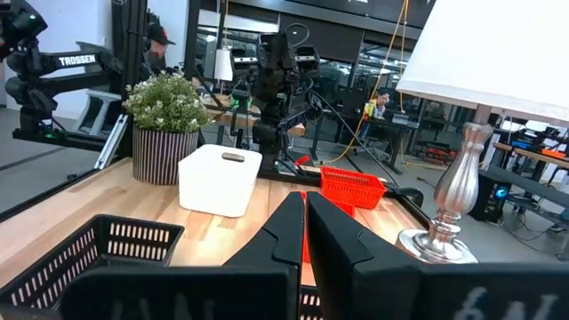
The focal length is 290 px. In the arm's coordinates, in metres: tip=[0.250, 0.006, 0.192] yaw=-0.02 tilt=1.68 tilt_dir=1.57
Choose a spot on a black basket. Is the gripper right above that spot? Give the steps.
Black basket: at (116, 240)
Where the gripper would land: below the image
Offset right in the image ≈ -0.193 m
Offset up in the image ≈ 0.230 m
Image right, in the arm's axes = (cos(yaw), sin(yaw)) = (cos(-0.02), sin(-0.02)) = (1.000, -0.020)
Image up, in the arm's axes = (-sin(yaw), cos(yaw)) = (0.020, 1.000)
Move = offset right × image right + offset up × image up = -0.193 × (1.000, -0.020) + 0.230 × (0.020, 1.000) = (-0.188, 0.234) m
Goal = tip + move = (0.250, 0.006) + (-0.188, 0.234) = (0.062, 0.240) m
Distance to move = √((-0.188)² + 0.234²) = 0.300 m
Lined up (within 0.02 m)? 0.300 ≥ 0.02, so no
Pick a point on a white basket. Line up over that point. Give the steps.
White basket: at (218, 179)
Where the gripper would land: below the image
Offset right in the image ≈ -0.102 m
Offset up in the image ≈ 0.386 m
Image right, in the arm's axes = (cos(yaw), sin(yaw)) = (cos(-0.02), sin(-0.02)) = (1.000, -0.020)
Image up, in the arm's axes = (-sin(yaw), cos(yaw)) = (0.020, 1.000)
Move = offset right × image right + offset up × image up = -0.102 × (1.000, -0.020) + 0.386 × (0.020, 1.000) = (-0.094, 0.388) m
Goal = tip + move = (0.250, 0.006) + (-0.094, 0.388) = (0.156, 0.394) m
Distance to move = √((-0.094)² + 0.388²) = 0.399 m
Already lined up (within 0.02 m)? 0.399 ≥ 0.02, so no
